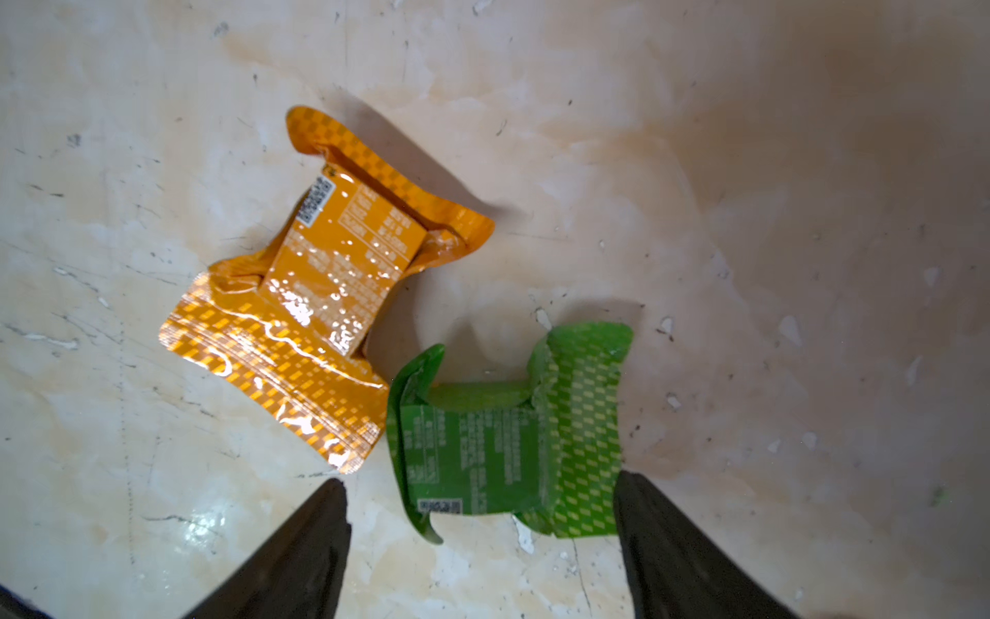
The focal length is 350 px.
pre-approach TCP alignment for the shiny green snack packet located at x=508, y=439: right: 0.006 m; up: 0.010 m
the shiny green snack packet located at x=508, y=439 camera range: 0.098 m
